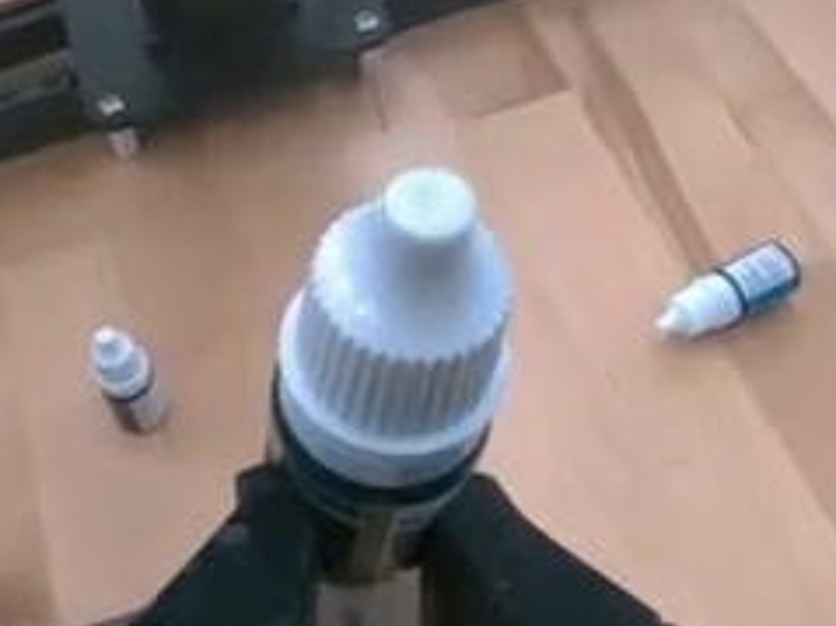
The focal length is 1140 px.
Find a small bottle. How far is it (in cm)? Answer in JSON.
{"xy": [746, 288], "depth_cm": 36.7}
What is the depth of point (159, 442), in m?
0.40
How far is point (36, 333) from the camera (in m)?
0.43
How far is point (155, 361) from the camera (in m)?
0.41
